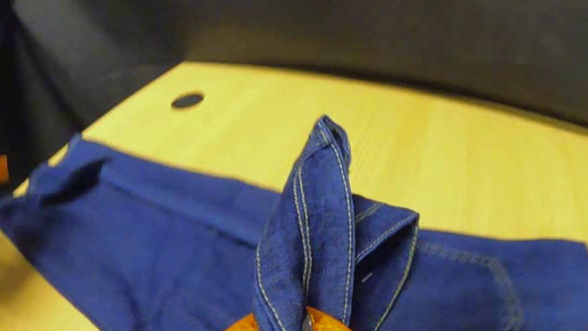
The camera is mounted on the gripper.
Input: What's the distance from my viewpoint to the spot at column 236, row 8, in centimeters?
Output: 40 centimeters
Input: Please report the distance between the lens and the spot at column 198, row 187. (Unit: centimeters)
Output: 28 centimeters
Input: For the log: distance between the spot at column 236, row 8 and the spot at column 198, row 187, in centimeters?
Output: 30 centimeters
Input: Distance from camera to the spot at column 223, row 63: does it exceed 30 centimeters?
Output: Yes
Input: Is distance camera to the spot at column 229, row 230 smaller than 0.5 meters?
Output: Yes
